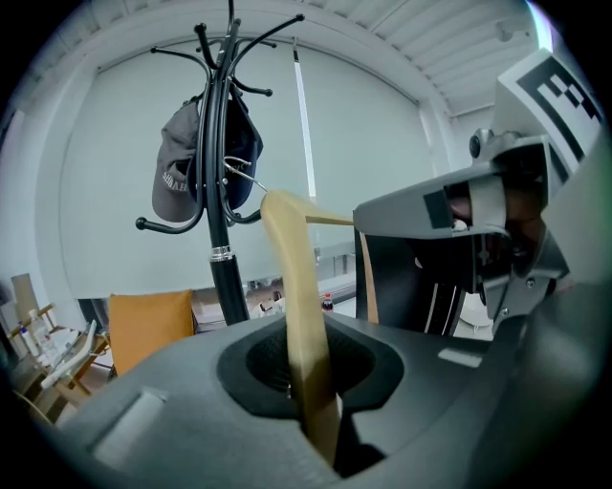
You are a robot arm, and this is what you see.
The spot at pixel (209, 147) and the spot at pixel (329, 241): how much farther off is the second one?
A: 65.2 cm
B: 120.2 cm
A
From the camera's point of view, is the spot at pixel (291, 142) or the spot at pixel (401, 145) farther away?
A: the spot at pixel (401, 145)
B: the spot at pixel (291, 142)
A
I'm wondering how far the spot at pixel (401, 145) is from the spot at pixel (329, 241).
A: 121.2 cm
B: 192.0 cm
A
